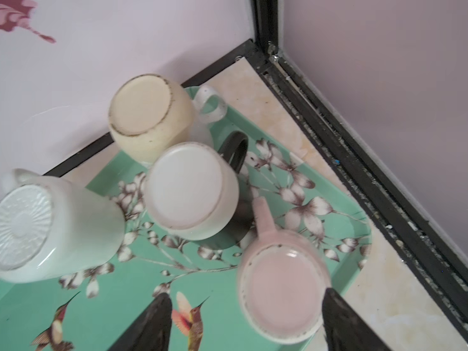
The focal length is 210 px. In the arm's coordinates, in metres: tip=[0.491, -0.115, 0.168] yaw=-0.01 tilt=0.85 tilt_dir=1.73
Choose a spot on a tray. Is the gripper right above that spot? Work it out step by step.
Tray: at (9, 328)
Where the gripper would land: (255, 291)
Error right in the picture: about -0.319 m
Error up in the picture: about -0.052 m
Picture right, in the arm's axes = (cos(yaw), sin(yaw)) = (cos(-0.01), sin(-0.01)) = (1.000, -0.010)
Picture up, in the arm's axes = (-sin(yaw), cos(yaw)) = (0.010, 1.000)
Move = error right * picture right + error up * picture up = -0.319 * (1.000, -0.010) + (-0.052) * (0.010, 1.000) = (-0.320, -0.049) m
Goal = tip + move = (0.491, -0.115) + (-0.320, -0.049) = (0.171, -0.164) m
Length of the move = sqrt((-0.320)^2 + (-0.049)^2) = 0.324 m
Lined up (within 0.02 m)? 0.324 >= 0.02, so no
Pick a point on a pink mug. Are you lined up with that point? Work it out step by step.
Pink mug: at (282, 288)
Where the gripper would land: (255, 291)
Error right in the picture: about 0.016 m
Error up in the picture: about 0.001 m
Picture right, in the arm's axes = (cos(yaw), sin(yaw)) = (cos(-0.01), sin(-0.01)) = (1.000, -0.010)
Picture up, in the arm's axes = (-sin(yaw), cos(yaw)) = (0.010, 1.000)
Move = error right * picture right + error up * picture up = 0.016 * (1.000, -0.010) + 0.001 * (0.010, 1.000) = (0.016, 0.001) m
Goal = tip + move = (0.491, -0.115) + (0.016, 0.001) = (0.507, -0.114) m
Length of the move = sqrt(0.016^2 + 0.001^2) = 0.016 m
Lined up (within 0.02 m)? 0.016 < 0.02, so yes
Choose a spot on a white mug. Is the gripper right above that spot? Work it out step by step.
White mug: at (49, 230)
Where the gripper would land: (255, 291)
Error right in the picture: about -0.182 m
Error up in the picture: about 0.042 m
Picture right, in the arm's axes = (cos(yaw), sin(yaw)) = (cos(-0.01), sin(-0.01)) = (1.000, -0.010)
Picture up, in the arm's axes = (-sin(yaw), cos(yaw)) = (0.010, 1.000)
Move = error right * picture right + error up * picture up = -0.182 * (1.000, -0.010) + 0.042 * (0.010, 1.000) = (-0.182, 0.044) m
Goal = tip + move = (0.491, -0.115) + (-0.182, 0.044) = (0.309, -0.071) m
Length of the move = sqrt((-0.182)^2 + 0.044^2) = 0.187 m
Lined up (within 0.02 m)? 0.187 >= 0.02, so no
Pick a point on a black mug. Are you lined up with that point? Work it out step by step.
Black mug: at (190, 190)
Where the gripper would land: (255, 291)
Error right in the picture: about -0.049 m
Error up in the picture: about 0.065 m
Picture right, in the arm's axes = (cos(yaw), sin(yaw)) = (cos(-0.01), sin(-0.01)) = (1.000, -0.010)
Picture up, in the arm's axes = (-sin(yaw), cos(yaw)) = (0.010, 1.000)
Move = error right * picture right + error up * picture up = -0.049 * (1.000, -0.010) + 0.065 * (0.010, 1.000) = (-0.048, 0.065) m
Goal = tip + move = (0.491, -0.115) + (-0.048, 0.065) = (0.443, -0.050) m
Length of the move = sqrt((-0.048)^2 + 0.065^2) = 0.081 m
Lined up (within 0.02 m)? 0.081 >= 0.02, so no
